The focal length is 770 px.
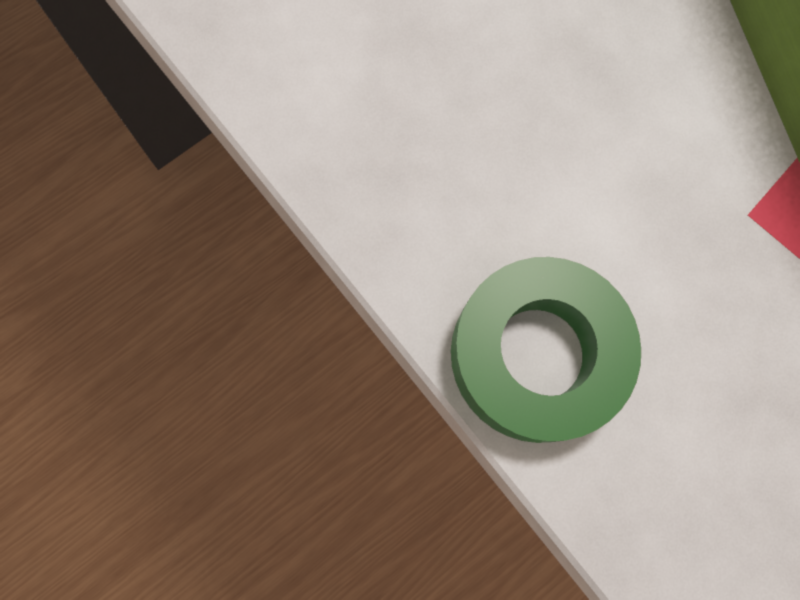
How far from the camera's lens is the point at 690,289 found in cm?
27.9

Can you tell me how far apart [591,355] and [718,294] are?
0.190 ft

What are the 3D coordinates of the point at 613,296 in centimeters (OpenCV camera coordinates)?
(7.1, -0.1, 25.8)

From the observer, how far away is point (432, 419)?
1.056 metres

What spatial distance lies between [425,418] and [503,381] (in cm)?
81.7

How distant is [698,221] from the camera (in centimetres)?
28.5

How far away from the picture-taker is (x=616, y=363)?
0.831 feet

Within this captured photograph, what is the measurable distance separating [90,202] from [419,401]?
546mm

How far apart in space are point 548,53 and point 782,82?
87 mm

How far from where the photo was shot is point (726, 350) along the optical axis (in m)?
0.275

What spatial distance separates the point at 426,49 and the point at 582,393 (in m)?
0.142

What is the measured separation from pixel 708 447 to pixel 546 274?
0.274 ft

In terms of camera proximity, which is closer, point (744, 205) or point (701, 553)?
point (701, 553)

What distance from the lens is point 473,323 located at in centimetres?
25.4

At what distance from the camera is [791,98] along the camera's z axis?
0.285 metres

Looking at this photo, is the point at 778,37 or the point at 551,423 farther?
the point at 778,37

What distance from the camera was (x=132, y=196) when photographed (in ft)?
3.627

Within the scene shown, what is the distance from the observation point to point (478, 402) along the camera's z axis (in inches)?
9.79

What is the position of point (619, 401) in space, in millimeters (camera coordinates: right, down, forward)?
(71, 33, 251)

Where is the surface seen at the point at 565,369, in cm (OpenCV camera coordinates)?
(5.8, 2.4, 27.1)

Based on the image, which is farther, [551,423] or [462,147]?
[462,147]
